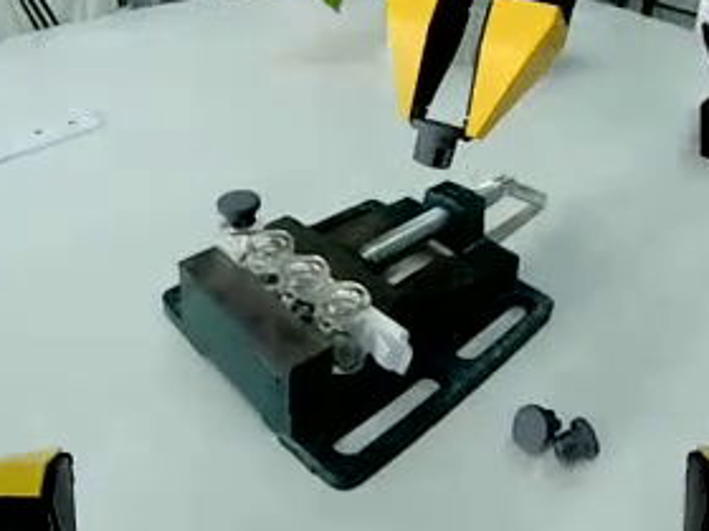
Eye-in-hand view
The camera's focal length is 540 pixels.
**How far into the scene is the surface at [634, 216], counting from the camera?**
356 mm

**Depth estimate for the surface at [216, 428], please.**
202 mm

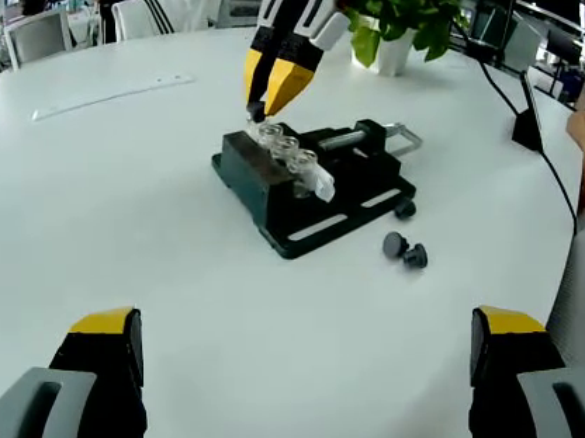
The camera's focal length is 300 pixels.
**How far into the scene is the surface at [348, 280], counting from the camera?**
194 mm

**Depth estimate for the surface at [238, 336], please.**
157 mm

